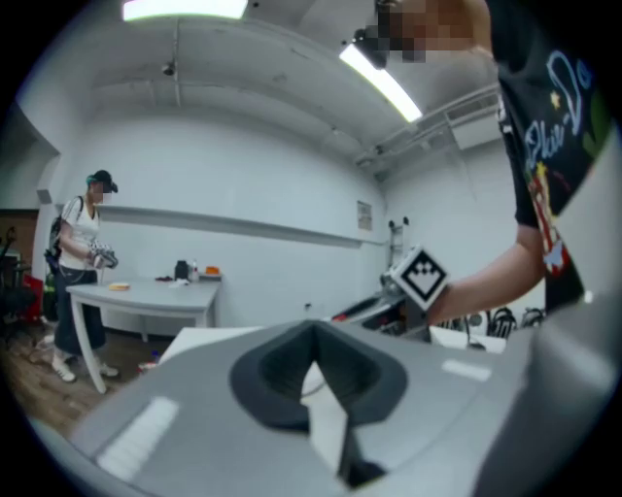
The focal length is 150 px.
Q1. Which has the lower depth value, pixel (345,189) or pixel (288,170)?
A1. Pixel (288,170)

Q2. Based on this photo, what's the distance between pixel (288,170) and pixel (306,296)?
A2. 1.83 m

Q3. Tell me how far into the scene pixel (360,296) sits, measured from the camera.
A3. 2.57 m

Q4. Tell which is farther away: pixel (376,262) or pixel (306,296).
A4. Pixel (376,262)

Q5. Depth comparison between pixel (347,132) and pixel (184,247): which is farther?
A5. Pixel (347,132)

